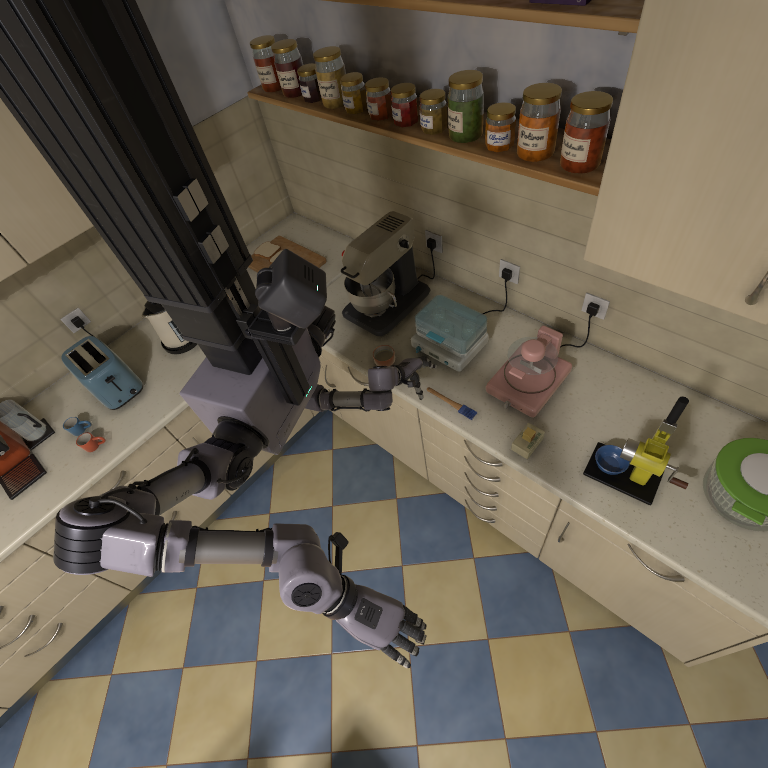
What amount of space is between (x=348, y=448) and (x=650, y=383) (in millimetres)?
1572

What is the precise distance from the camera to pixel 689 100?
0.789 metres

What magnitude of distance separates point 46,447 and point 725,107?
2262mm

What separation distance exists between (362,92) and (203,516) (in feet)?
6.473

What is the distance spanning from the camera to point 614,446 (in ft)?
4.740

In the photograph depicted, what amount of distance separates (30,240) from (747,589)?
2271 mm

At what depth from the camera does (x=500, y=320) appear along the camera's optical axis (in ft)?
6.210

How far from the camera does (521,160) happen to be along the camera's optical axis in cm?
123.0

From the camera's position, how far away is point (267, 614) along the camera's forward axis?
7.190 feet

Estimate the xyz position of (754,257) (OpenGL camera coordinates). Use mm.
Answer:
(695, 237, -884)

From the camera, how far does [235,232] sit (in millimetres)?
861

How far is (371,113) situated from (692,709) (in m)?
2.412

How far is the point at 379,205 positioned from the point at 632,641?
210.7cm

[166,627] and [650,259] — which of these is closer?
[650,259]

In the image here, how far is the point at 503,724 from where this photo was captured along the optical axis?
1.826m

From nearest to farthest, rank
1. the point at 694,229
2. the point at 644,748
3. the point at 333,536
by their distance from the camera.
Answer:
the point at 333,536 < the point at 694,229 < the point at 644,748

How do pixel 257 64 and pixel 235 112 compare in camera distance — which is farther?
pixel 235 112

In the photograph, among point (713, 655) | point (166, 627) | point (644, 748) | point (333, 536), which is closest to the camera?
point (333, 536)

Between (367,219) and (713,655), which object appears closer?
(713,655)

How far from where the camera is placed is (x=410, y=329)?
6.344 feet

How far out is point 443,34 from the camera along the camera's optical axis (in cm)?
134.7

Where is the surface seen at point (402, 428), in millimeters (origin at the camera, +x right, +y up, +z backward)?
(81, -195, -2067)

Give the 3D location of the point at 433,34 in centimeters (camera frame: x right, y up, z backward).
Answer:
(14.4, 101.4, -136.7)
